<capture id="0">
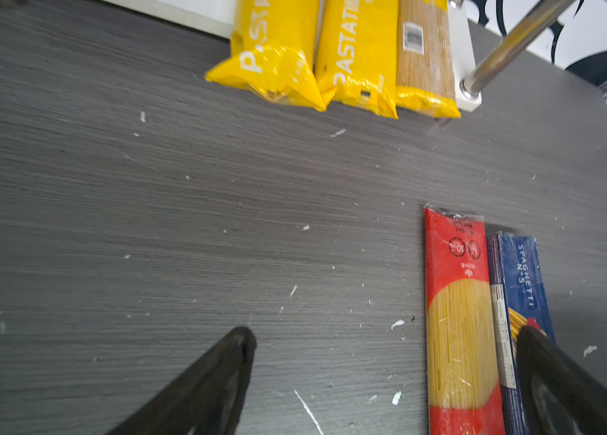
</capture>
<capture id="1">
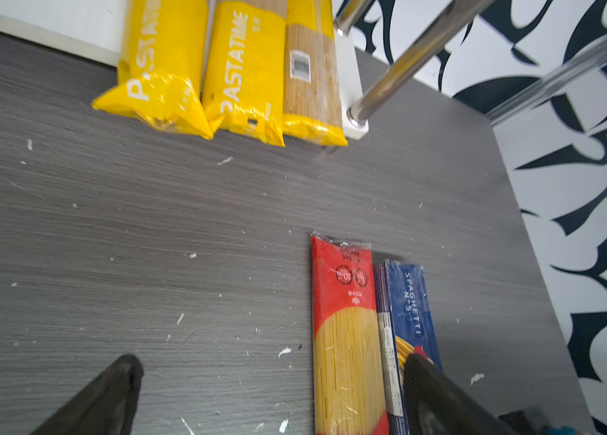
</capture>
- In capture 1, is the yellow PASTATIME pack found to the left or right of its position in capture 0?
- left
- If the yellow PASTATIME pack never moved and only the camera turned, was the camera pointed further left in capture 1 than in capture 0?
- no
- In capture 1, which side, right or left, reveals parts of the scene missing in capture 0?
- right
